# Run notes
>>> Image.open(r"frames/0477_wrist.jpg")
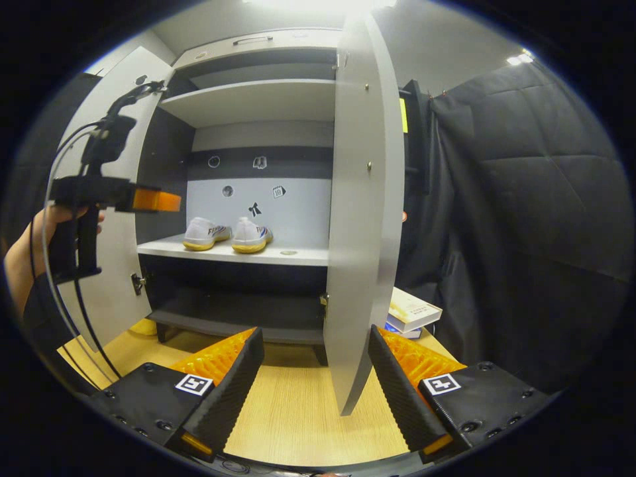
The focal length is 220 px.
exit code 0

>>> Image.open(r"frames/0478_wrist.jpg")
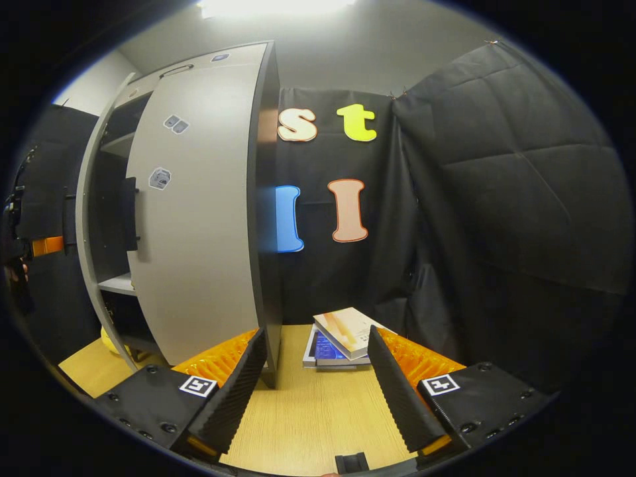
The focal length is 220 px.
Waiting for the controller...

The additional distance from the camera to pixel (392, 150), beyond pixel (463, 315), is 37.0 cm.
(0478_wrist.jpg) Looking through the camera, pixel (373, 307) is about 100.5 cm away.
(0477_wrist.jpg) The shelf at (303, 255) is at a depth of 41.8 cm.
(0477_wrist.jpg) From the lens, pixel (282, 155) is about 61.6 cm away.
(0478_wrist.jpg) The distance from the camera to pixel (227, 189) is 34.1 cm.
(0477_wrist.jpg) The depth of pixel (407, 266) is 101.7 cm.
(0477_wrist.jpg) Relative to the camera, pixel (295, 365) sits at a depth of 43.6 cm.
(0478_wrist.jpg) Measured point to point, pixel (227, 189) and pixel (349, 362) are 60.1 cm apart.
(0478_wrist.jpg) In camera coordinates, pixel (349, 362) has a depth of 52.2 cm.
